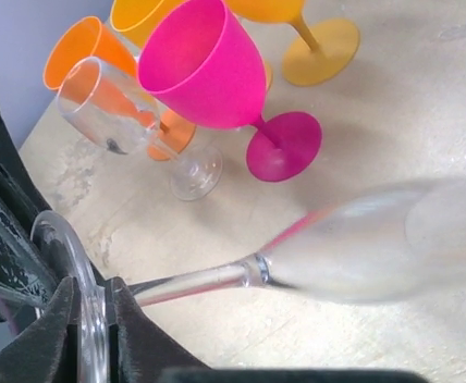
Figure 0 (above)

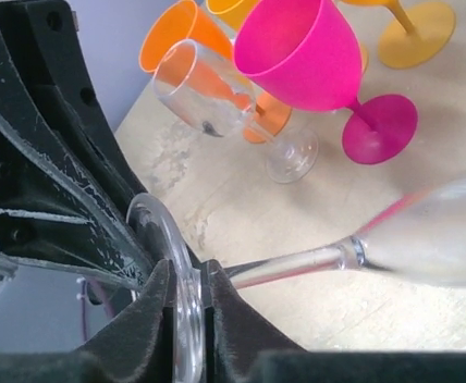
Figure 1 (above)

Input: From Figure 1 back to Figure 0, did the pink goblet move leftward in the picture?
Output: Yes
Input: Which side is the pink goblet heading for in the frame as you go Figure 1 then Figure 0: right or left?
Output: Left
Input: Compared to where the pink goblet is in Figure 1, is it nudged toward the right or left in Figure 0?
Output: Left
